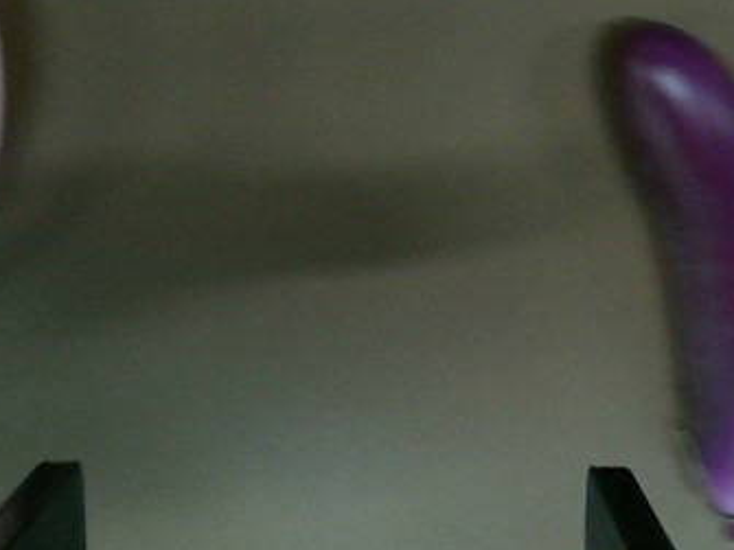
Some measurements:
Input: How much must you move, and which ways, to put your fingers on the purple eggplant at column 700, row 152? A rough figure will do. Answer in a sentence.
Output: The displacement from the fingertips to the purple eggplant in the end-effector frame is 0.10 meters to the right, 0.06 meters up and 0.09 meters forward.
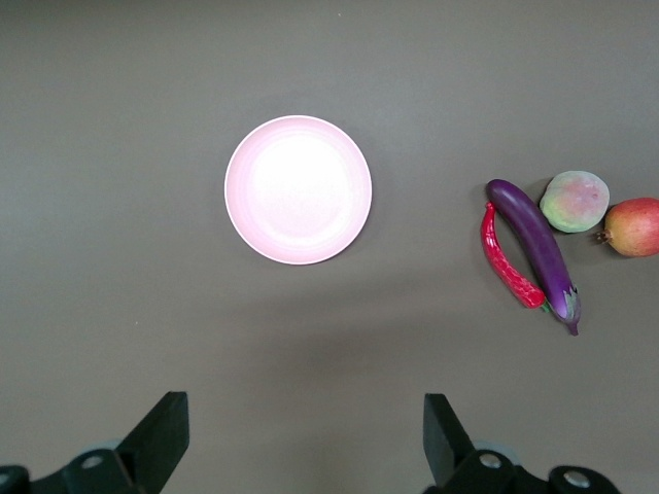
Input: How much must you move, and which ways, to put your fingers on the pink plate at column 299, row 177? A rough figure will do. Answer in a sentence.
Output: The displacement from the fingertips to the pink plate in the end-effector frame is 0.04 meters to the left, 0.13 meters up and 0.39 meters forward.
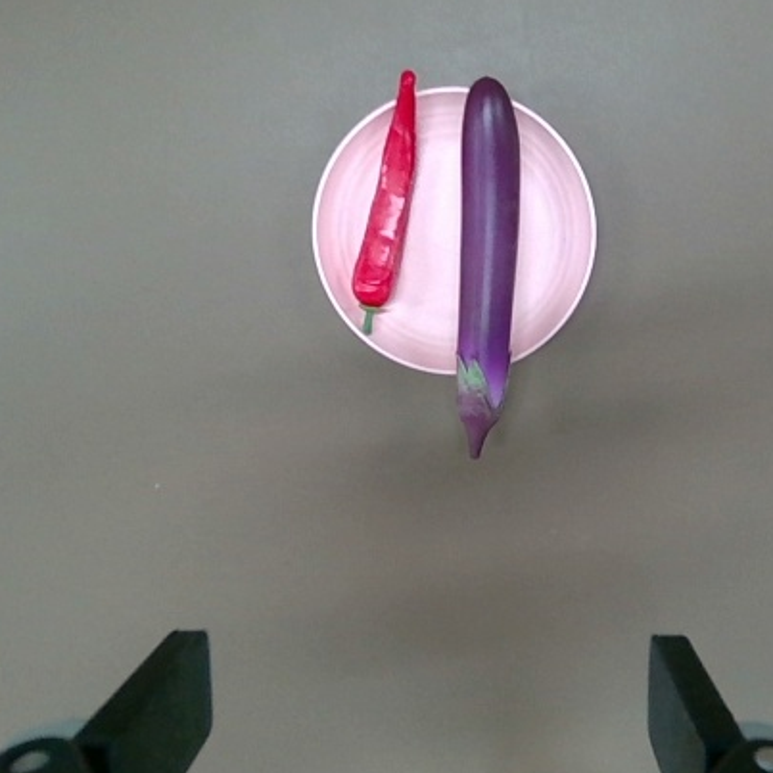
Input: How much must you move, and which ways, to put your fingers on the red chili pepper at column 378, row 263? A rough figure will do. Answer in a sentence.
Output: The displacement from the fingertips to the red chili pepper in the end-effector frame is 0.06 meters to the left, 0.10 meters up and 0.36 meters forward.
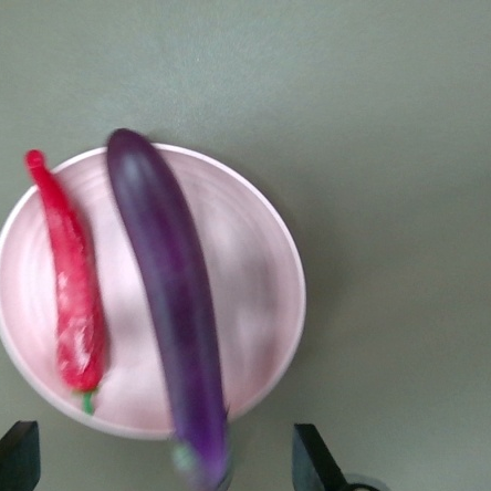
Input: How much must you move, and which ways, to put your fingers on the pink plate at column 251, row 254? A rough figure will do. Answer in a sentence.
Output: The displacement from the fingertips to the pink plate in the end-effector frame is 0.05 meters to the right, 0.06 meters up and 0.11 meters forward.
